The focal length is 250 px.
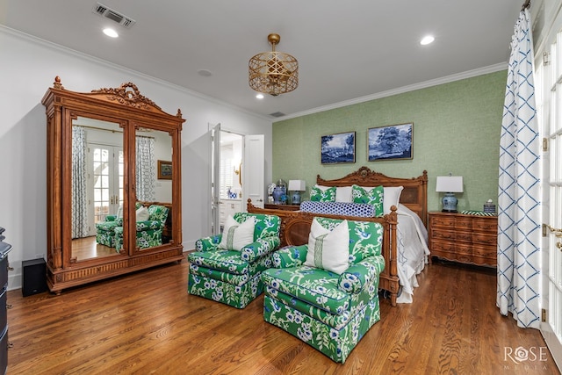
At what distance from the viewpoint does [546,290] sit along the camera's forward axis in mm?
1929

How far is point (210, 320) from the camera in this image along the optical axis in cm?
223

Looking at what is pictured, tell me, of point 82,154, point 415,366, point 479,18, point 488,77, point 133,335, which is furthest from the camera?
point 488,77

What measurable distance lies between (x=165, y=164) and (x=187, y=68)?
1.39 metres

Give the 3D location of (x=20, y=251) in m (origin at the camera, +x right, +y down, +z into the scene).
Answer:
(-2.95, 0.73, 2.86)

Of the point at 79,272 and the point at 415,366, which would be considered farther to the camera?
the point at 79,272

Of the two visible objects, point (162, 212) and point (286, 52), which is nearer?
point (286, 52)

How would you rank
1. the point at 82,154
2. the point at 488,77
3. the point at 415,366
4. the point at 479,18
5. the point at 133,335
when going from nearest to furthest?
the point at 415,366, the point at 133,335, the point at 479,18, the point at 82,154, the point at 488,77

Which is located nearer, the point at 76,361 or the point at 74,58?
the point at 76,361

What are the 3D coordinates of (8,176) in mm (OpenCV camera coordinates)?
(-3007, -116, 2789)

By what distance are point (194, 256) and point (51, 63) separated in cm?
288

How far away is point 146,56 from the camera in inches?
127

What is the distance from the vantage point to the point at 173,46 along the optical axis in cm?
302

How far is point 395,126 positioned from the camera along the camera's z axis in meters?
4.32

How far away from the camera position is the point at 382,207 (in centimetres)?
379

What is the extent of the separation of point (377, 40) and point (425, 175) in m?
2.24

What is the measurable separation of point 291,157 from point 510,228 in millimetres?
4059

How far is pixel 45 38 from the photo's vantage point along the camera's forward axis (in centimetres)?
286

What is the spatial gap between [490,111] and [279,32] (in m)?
3.11

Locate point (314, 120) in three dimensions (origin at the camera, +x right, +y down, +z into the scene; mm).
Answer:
(722, -1426, 5402)

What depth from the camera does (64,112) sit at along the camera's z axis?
273 cm

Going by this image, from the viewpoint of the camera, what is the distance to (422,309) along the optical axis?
2.42 m

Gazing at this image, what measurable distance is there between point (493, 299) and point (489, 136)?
2230 millimetres
